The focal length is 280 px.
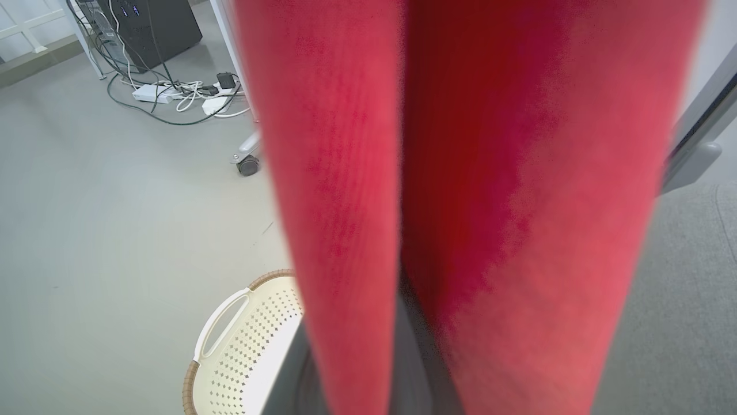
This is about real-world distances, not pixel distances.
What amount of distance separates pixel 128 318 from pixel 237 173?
455 millimetres

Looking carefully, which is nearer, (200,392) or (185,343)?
(200,392)

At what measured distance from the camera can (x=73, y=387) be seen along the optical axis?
0.481 meters

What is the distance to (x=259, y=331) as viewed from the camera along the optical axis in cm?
48.2

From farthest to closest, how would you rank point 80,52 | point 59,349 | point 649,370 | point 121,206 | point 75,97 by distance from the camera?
point 80,52 → point 75,97 → point 121,206 → point 59,349 → point 649,370

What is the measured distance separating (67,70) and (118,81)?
61.8 centimetres

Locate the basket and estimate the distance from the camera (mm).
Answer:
[248,346], 462 mm

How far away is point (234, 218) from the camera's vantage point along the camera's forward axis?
0.736 metres

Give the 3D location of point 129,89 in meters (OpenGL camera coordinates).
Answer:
(-1.149, 0.567, -1.319)

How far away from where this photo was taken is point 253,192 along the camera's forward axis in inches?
31.41

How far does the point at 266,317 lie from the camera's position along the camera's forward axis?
487 mm

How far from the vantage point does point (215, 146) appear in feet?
3.120

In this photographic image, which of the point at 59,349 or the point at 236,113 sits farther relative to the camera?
the point at 236,113

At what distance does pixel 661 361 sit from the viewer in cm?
22.7

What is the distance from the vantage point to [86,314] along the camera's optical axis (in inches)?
22.77

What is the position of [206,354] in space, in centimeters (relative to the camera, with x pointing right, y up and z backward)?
(-22.2, -20.8, -38.3)

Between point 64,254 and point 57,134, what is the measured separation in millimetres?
783

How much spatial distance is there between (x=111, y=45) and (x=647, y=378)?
6.962 ft
